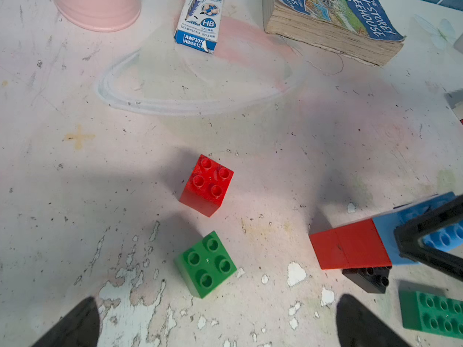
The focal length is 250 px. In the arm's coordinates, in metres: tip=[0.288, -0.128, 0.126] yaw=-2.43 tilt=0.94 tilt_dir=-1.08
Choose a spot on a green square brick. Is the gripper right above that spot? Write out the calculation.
Green square brick: at (206, 263)
Going straight down, the gripper lands at: (175, 290)
Offset right in the picture ≈ 0.016 m
Offset up in the picture ≈ 0.017 m
Picture right, in the arm's axes = (cos(yaw), sin(yaw)) = (cos(-2.43), sin(-2.43)) = (-0.757, -0.653)
Picture up, in the arm's axes = (-sin(yaw), cos(yaw)) = (0.653, -0.757)
Move = offset right * picture right + offset up * picture up = 0.016 * (-0.757, -0.653) + 0.017 * (0.653, -0.757) = (-0.001, -0.023) m
Target = tip + move = (0.288, -0.128) + (-0.001, -0.023) = (0.287, -0.151) m
Length of the move = sqrt((-0.001)^2 + (-0.023)^2) = 0.023 m
Lined up (within 0.02 m)? 0.023 >= 0.02, so no
